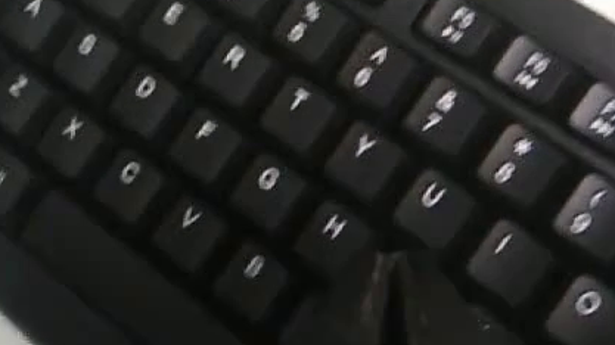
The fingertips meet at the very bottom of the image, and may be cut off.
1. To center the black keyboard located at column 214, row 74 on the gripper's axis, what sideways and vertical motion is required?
left by 40 mm; up by 27 mm
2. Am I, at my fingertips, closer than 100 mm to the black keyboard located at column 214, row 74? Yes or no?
yes
